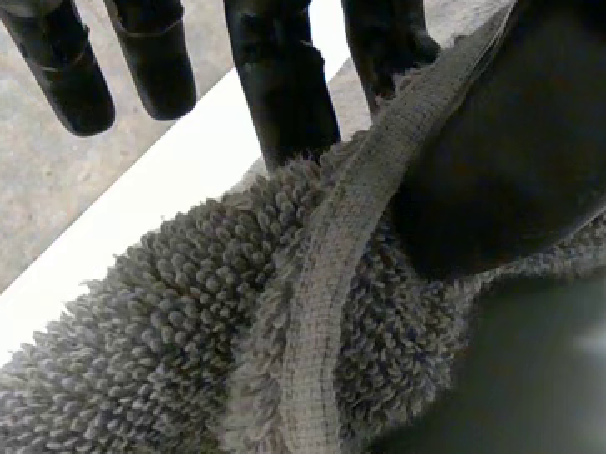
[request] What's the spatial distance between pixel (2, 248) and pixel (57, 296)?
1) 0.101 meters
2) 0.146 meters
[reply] 2)
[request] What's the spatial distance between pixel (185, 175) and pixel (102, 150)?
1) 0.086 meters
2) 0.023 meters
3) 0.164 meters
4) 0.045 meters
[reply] 3)
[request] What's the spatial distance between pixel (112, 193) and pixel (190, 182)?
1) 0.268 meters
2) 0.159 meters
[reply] 2)
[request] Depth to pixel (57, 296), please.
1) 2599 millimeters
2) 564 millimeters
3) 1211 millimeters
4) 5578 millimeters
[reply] 2)
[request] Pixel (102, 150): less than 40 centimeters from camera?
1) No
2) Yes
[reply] 1)
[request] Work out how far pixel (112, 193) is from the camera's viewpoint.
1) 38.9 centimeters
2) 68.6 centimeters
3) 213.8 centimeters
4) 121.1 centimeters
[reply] 2)
